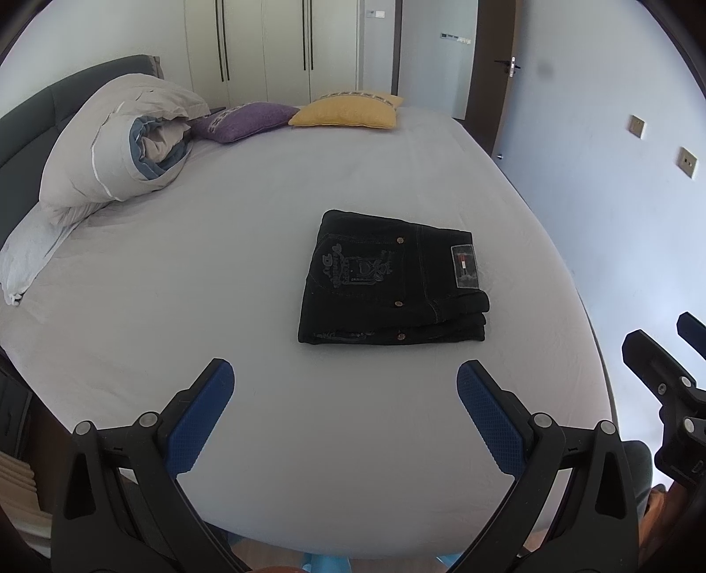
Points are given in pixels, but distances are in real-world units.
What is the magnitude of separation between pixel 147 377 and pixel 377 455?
32.4 centimetres

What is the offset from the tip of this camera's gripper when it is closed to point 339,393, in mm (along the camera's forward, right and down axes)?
(175, -7, 90)

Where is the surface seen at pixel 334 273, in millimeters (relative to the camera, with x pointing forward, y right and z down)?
(399, -17, -24)

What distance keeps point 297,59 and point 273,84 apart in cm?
31.2

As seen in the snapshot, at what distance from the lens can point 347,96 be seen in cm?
86.9

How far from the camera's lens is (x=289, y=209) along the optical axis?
0.53 m

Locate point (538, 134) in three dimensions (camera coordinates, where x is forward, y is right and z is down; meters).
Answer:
(1.315, 1.370, -1.105)

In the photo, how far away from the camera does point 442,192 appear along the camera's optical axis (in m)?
0.59

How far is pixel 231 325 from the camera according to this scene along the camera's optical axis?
35.9 centimetres

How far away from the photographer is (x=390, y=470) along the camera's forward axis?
0.25 meters

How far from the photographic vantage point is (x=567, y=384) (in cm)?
29.4

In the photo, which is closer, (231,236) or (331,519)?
(331,519)

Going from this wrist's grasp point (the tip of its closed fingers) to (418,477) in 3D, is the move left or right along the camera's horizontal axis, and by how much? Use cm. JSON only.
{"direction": "right", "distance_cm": 8.2}

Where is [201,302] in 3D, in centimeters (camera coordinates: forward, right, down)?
(38.2, -22.6, 2.1)

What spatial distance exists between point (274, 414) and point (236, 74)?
8.539 ft

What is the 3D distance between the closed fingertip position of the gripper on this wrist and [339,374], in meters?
0.20

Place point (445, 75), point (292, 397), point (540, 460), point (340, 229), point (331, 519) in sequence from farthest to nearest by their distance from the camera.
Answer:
1. point (445, 75)
2. point (340, 229)
3. point (292, 397)
4. point (331, 519)
5. point (540, 460)

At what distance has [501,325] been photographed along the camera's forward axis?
366 mm

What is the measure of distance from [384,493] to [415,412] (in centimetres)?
10.5

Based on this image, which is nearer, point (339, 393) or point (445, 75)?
point (339, 393)

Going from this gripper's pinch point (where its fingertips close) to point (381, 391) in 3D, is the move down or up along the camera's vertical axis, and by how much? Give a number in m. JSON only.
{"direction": "down", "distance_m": 0.089}

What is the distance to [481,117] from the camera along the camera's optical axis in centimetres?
189.9

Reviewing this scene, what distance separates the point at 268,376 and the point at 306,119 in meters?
0.94

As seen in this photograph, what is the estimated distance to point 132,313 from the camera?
0.36 m

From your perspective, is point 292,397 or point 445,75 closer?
point 292,397

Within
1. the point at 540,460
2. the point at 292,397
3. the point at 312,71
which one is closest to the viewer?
the point at 540,460

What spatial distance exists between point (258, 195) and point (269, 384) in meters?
0.43
